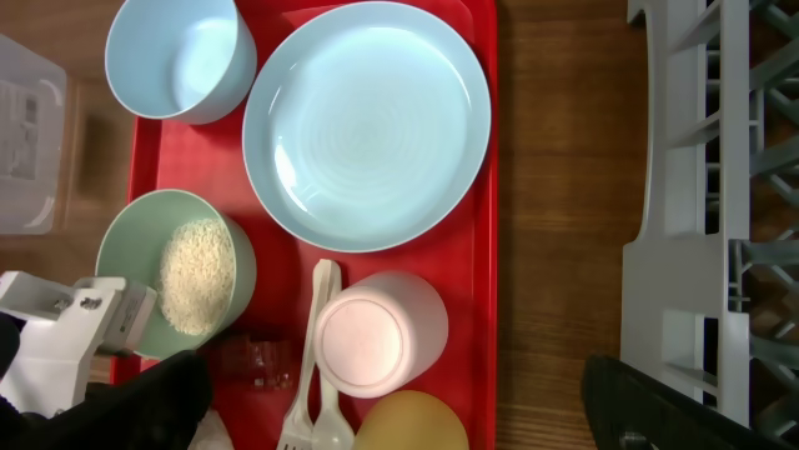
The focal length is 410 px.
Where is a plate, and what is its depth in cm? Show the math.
Position in the image: (367, 116)
Edge pixels: (274, 218), (457, 35)
Size in the image = sqrt((457 - 274)^2 + (218 - 35)^2) = 259 px
Real size ≈ 18.6 cm
Depth = focal length * real size / size in the image = 410 * 18.6 / 259 = 29.4 cm
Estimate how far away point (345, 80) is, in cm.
31.6
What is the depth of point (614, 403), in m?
0.083
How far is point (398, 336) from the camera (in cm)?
20.4
